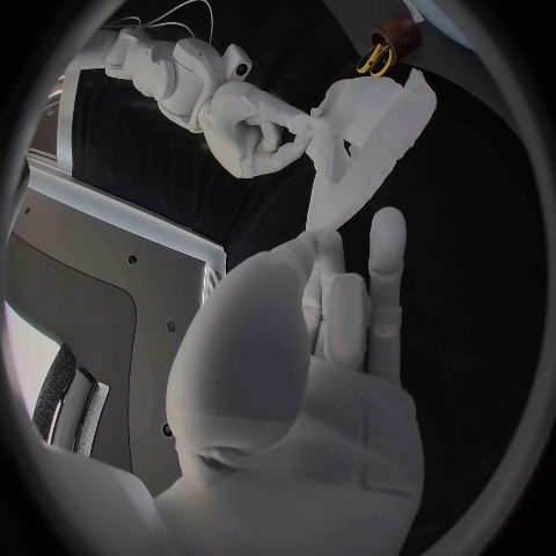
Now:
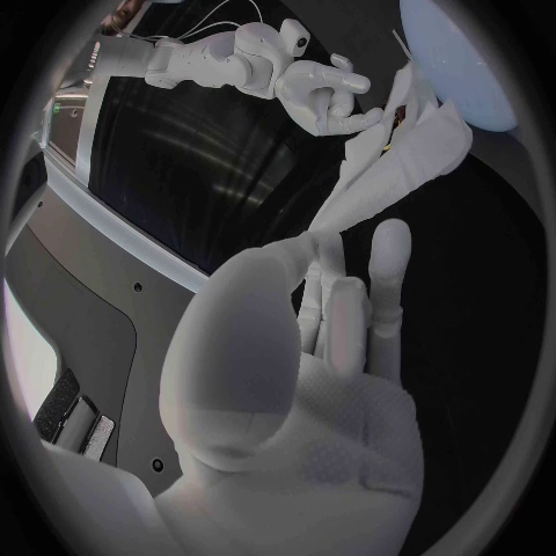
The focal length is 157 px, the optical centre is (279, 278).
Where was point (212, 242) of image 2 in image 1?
[203, 201]
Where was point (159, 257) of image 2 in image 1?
[150, 226]
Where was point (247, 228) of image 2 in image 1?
[238, 182]
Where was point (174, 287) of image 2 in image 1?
[168, 253]
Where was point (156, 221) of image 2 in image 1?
[144, 191]
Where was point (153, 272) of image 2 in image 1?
[146, 242]
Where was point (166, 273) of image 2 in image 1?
[159, 241]
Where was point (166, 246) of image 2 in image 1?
[156, 214]
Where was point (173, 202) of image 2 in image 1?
[159, 167]
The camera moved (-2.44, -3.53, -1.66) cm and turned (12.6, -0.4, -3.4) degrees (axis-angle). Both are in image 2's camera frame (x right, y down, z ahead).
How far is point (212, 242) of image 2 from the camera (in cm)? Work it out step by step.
Same point in image 1: (203, 201)
Lens distortion: too large to triangulate
Estimated depth ≈ 129.2 cm
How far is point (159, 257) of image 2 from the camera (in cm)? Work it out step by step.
Same point in image 1: (150, 226)
Lens distortion: too large to triangulate
Estimated depth ≈ 115.2 cm
